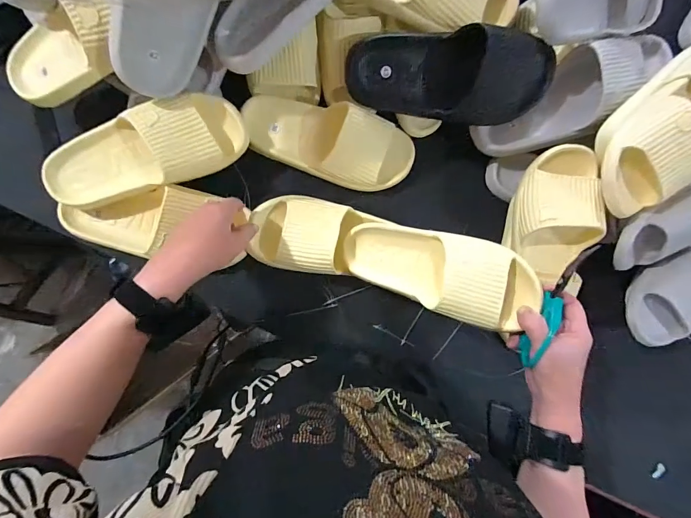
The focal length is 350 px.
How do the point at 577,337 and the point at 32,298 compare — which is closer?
the point at 577,337

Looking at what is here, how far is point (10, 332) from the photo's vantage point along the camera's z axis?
1.20m

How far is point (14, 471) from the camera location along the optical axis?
0.729ft

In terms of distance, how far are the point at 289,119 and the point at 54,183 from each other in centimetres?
30.7

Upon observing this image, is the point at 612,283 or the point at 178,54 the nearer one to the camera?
the point at 178,54

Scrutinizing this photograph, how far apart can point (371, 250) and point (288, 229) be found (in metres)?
0.11

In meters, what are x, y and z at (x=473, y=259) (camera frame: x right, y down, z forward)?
(0.149, 0.001, 0.413)

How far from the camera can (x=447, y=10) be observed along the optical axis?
1.437ft

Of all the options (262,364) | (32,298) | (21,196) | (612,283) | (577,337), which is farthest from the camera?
(32,298)

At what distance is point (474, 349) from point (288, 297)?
284mm

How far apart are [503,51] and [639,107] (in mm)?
195

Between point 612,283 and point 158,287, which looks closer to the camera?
point 158,287

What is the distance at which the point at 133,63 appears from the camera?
38.3cm

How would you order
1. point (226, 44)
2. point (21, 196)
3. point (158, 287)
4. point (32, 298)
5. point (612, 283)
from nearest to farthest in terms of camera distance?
point (158, 287) → point (226, 44) → point (21, 196) → point (612, 283) → point (32, 298)

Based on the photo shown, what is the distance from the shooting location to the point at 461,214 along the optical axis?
0.56 m

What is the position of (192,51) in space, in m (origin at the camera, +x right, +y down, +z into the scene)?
(-0.177, -0.240, 0.410)

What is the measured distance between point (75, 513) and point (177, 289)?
188 mm

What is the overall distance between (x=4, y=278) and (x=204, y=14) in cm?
99.1

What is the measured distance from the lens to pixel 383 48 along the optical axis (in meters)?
0.45

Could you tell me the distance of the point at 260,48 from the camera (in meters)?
0.43

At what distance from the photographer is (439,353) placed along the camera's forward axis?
51.9 cm

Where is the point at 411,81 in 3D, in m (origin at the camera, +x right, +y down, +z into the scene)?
(0.087, -0.234, 0.468)

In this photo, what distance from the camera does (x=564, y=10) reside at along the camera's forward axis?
1.439ft
